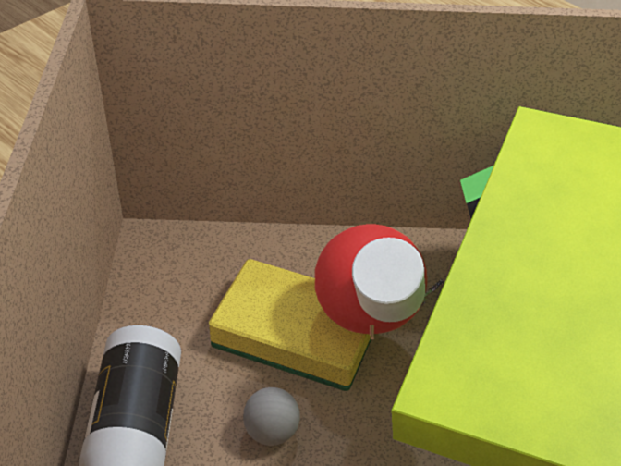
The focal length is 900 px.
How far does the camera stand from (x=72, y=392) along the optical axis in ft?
2.101

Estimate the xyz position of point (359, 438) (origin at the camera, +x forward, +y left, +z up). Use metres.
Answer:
(0.644, -0.035, -0.146)

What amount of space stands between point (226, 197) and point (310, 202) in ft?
0.234

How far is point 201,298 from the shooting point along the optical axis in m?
0.733

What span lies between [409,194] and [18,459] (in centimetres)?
38.9

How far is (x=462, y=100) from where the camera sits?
2.288ft

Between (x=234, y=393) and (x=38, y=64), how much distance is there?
1.565ft

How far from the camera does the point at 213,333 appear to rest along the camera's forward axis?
68.4cm

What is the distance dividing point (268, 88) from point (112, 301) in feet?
0.696

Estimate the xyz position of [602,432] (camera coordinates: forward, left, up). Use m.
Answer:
(0.450, -0.146, -0.099)

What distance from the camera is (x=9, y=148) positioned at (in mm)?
863

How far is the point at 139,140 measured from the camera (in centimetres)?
73.2

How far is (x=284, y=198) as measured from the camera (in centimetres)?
77.4

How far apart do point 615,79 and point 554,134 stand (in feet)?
0.414

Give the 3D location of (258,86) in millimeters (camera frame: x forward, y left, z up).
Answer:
(692, 40, 112)

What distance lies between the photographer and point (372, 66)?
2.220 ft

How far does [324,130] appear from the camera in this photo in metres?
0.721

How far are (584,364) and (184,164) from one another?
0.390 metres
